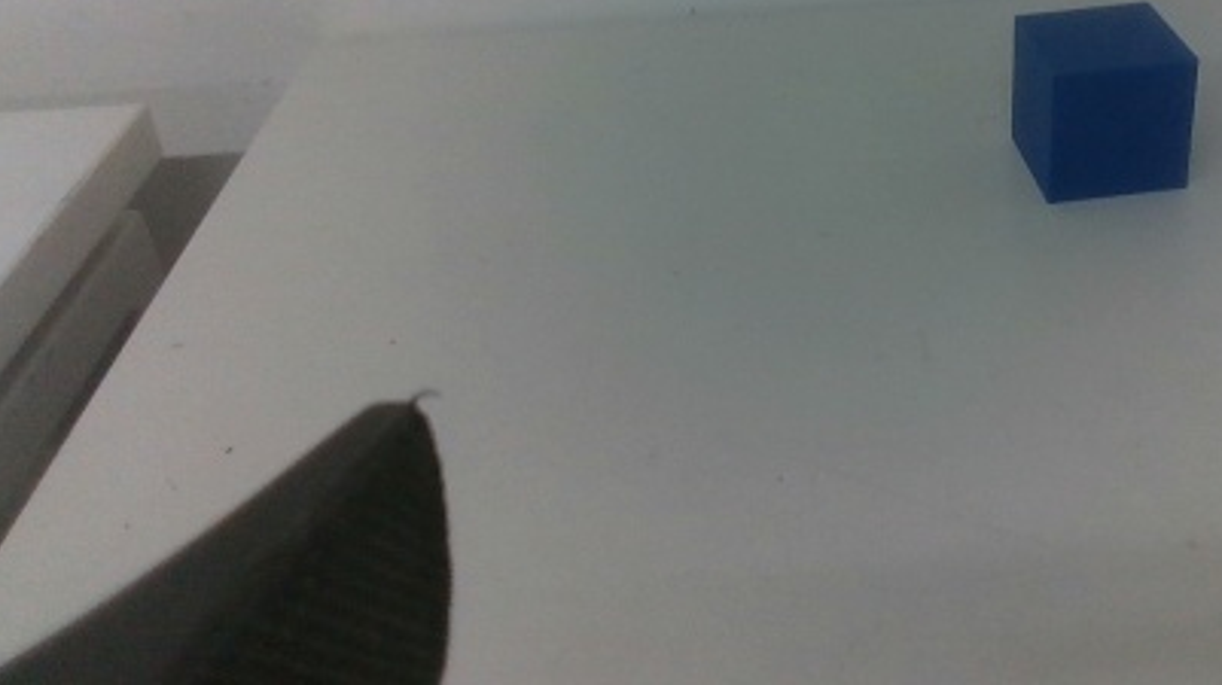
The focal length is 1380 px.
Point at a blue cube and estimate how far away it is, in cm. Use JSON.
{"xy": [1107, 71], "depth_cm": 45.0}
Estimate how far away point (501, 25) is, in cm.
62.4
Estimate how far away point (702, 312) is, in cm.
42.7
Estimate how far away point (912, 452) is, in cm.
37.0
